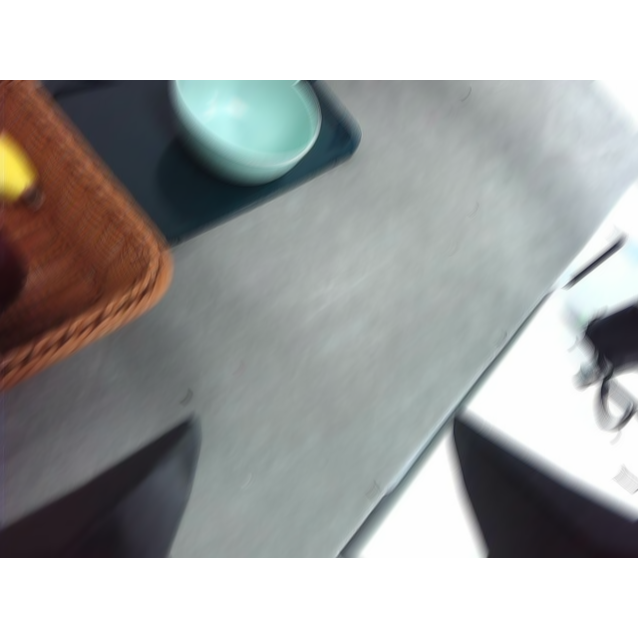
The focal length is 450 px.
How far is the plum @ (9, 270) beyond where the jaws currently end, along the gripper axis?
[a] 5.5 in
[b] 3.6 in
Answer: [a]
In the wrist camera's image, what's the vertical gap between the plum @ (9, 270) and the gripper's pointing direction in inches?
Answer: 0.3 in up
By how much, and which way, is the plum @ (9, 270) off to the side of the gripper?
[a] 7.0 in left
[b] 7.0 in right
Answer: [a]
